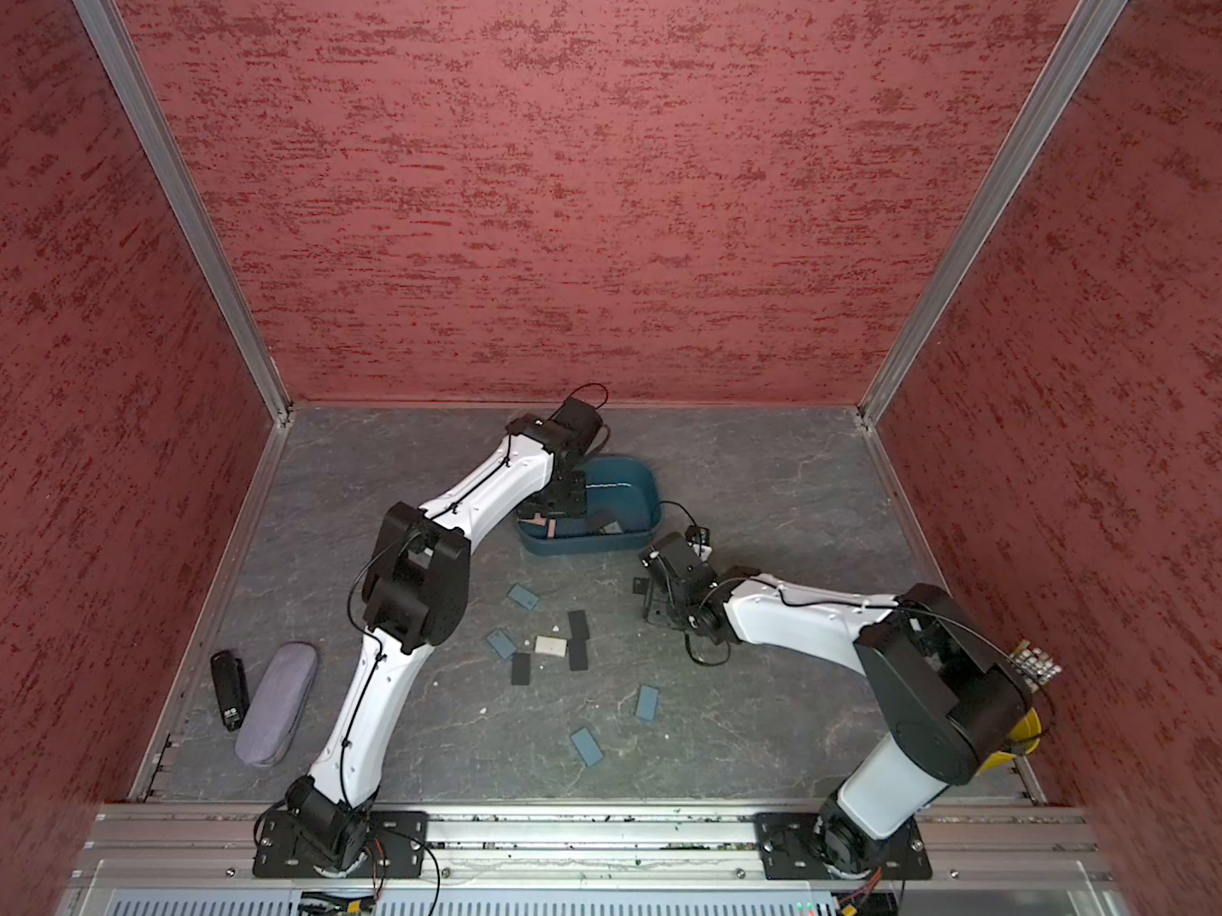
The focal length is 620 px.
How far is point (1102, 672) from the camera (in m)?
0.753
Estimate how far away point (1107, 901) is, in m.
0.735
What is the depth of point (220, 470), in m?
1.063
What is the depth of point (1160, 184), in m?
0.681
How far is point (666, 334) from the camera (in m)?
1.120
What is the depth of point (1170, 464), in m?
0.672
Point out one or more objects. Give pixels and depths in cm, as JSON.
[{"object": "black eraser mid right", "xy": [606, 521], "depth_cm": 101.8}, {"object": "grey eraser tilted", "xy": [675, 673], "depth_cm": 89.6}, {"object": "blue eraser", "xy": [647, 701], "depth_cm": 86.7}, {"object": "aluminium front rail", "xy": [600, 849], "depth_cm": 76.8}, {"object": "blue eraser tilted top", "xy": [525, 598], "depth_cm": 96.2}, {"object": "blue eraser", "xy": [499, 640], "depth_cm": 91.7}]
